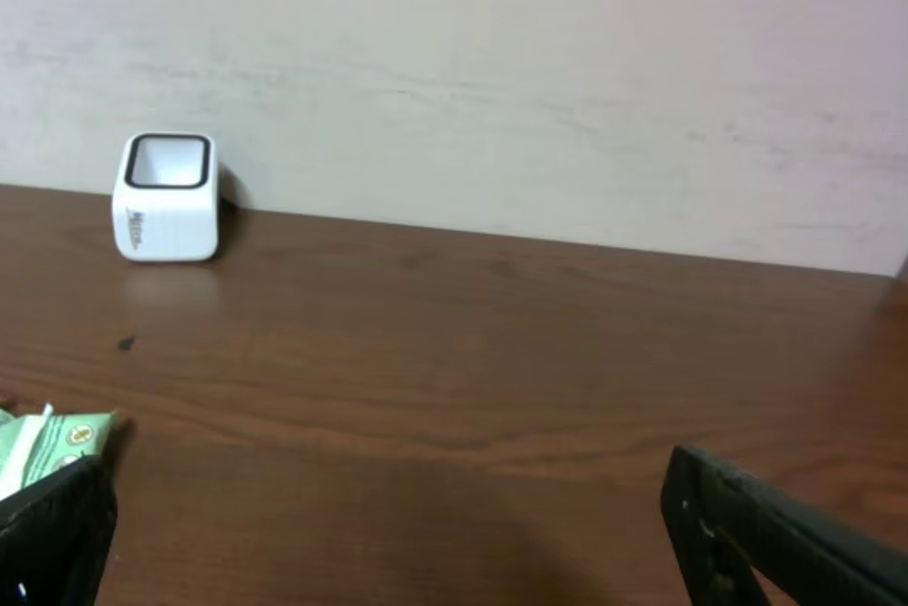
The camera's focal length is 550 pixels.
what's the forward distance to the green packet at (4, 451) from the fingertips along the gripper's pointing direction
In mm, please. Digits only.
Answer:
139
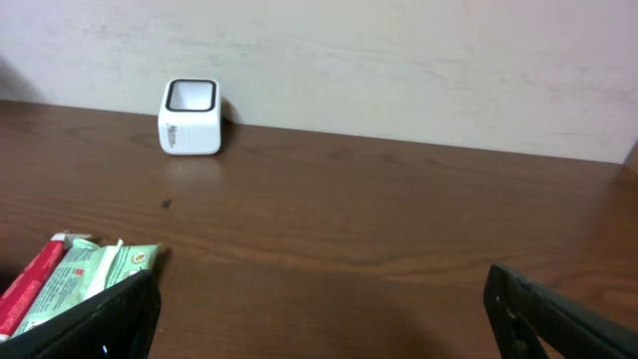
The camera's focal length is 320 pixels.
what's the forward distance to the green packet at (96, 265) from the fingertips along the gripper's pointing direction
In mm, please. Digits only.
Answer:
141
